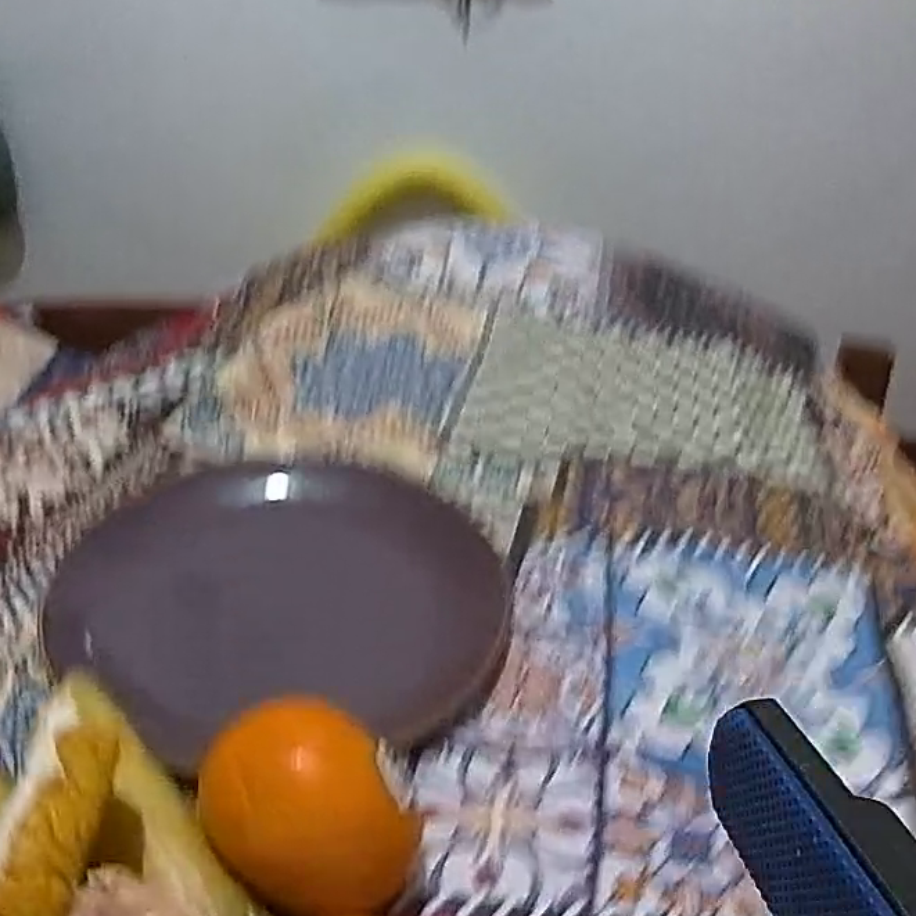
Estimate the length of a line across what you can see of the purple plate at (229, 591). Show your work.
True size ≈ 19.3 cm
Edges: (43, 644), (507, 581)
Size in the image = sqrt((507 - 43)^2 + (644 - 581)^2) = 468 px
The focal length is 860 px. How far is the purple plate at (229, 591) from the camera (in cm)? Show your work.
Distance from the camera = focal length * true size / size in the image = 860 * 19.3 / 468 = 35.5 cm
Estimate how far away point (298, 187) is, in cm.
158.0
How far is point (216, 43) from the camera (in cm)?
146.4
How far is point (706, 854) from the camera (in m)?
0.25
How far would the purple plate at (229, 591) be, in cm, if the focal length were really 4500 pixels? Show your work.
Distance from the camera = focal length * true size / size in the image = 4500 * 19.3 / 468 = 185.6 cm
